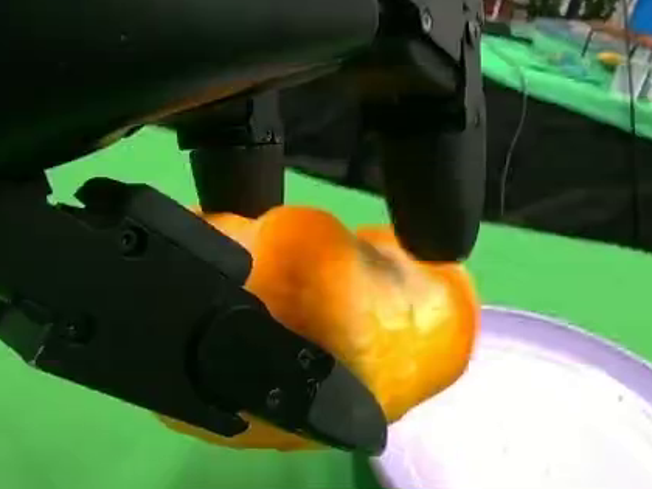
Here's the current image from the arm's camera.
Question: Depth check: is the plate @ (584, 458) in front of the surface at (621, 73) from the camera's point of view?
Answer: yep

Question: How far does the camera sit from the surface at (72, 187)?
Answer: 46.4 centimetres

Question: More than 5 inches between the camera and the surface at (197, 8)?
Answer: nope

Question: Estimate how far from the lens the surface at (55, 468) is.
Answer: 24.3 centimetres

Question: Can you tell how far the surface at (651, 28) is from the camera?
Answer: 99.8 centimetres

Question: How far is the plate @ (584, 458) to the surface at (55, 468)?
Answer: 23.4 centimetres

